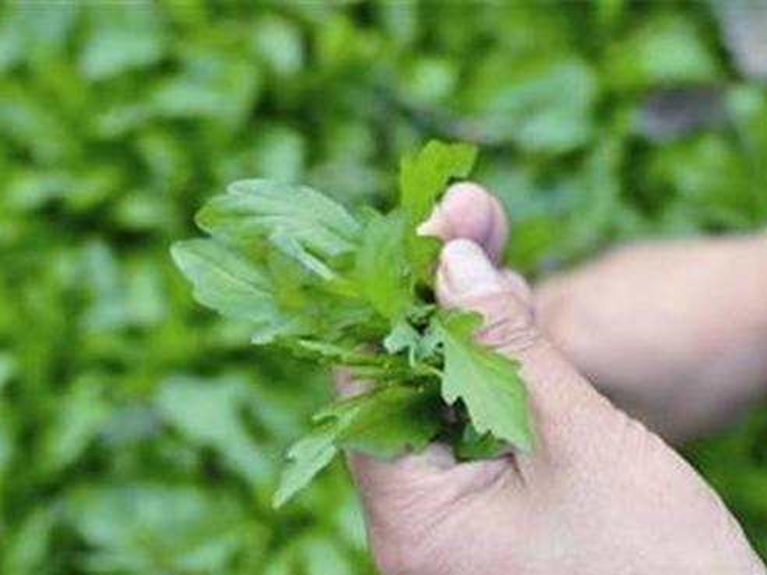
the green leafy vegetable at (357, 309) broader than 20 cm no
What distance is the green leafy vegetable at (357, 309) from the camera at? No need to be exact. approximately 83 cm
